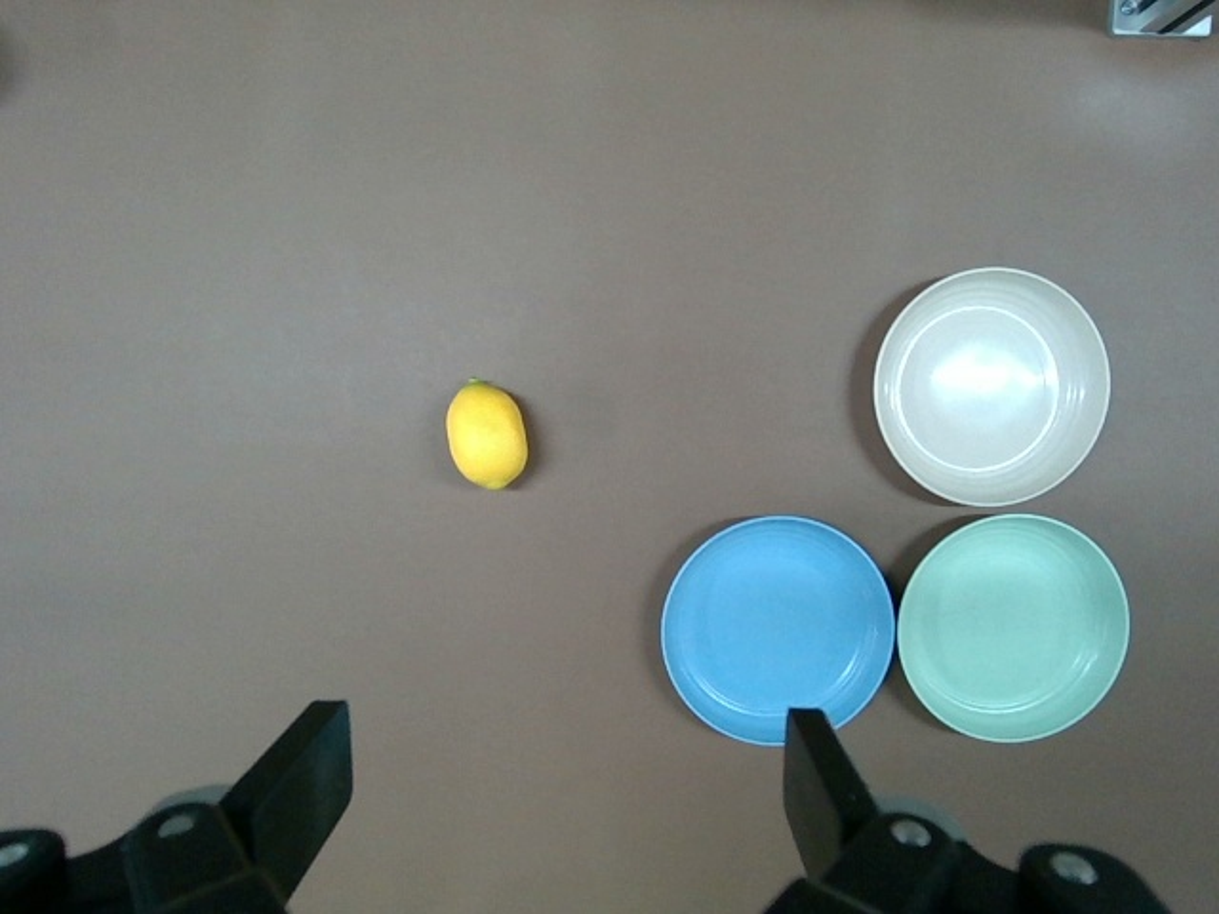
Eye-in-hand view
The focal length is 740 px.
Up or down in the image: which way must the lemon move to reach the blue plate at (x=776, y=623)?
Down.

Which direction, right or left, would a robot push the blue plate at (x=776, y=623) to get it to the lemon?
Left.

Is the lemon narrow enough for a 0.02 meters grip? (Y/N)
N.

